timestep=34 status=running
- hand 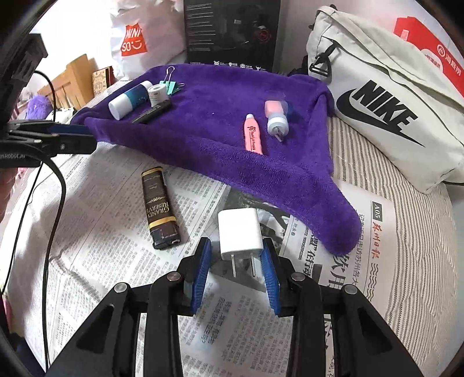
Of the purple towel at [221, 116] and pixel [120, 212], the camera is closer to pixel [120, 212].
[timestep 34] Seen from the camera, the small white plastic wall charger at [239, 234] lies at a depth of 108 mm.
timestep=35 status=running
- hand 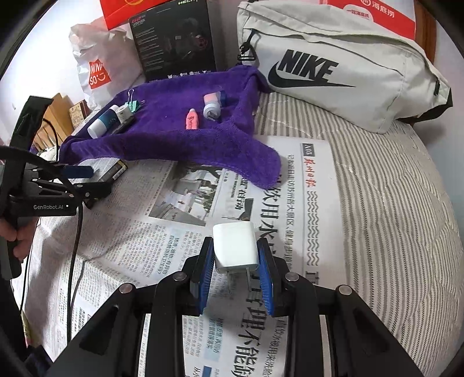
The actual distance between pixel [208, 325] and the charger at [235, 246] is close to 59 mm.
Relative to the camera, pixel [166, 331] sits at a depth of 45 mm.
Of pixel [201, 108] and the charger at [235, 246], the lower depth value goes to the charger at [235, 246].
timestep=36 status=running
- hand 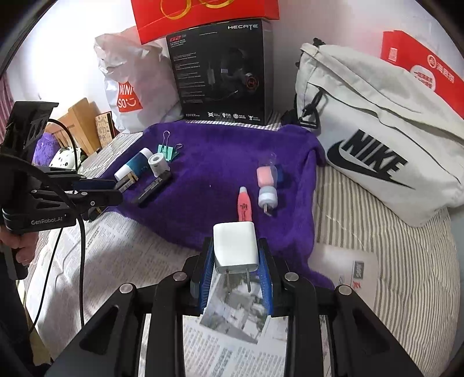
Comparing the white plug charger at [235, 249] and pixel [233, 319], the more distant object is pixel [233, 319].
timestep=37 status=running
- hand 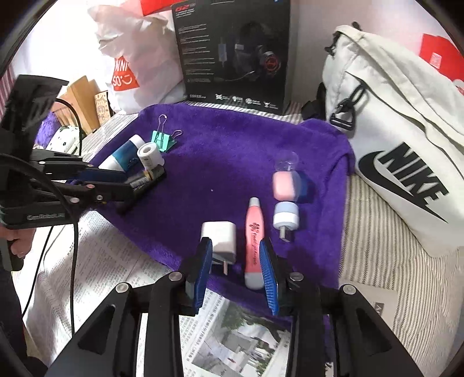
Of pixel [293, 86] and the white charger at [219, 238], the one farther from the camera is pixel [293, 86].
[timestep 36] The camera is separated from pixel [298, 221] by 177 mm.
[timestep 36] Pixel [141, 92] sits 303 mm from the camera.
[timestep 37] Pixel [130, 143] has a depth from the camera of 213 mm.
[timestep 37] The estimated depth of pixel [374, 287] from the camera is 122 mm.
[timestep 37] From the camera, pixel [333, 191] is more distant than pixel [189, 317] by 35 mm.
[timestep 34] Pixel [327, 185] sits 112 mm from the camera.
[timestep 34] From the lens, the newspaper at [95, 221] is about 132 mm away.
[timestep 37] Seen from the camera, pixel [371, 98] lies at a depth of 130 mm.
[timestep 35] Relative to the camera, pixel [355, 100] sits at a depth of 184 mm.
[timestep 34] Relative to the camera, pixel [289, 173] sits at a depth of 119 mm.
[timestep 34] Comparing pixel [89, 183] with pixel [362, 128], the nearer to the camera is pixel [89, 183].
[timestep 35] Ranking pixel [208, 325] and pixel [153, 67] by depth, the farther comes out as pixel [153, 67].
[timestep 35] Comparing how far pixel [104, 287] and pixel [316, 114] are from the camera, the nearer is pixel [104, 287].
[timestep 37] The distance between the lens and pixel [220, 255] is 134 mm.
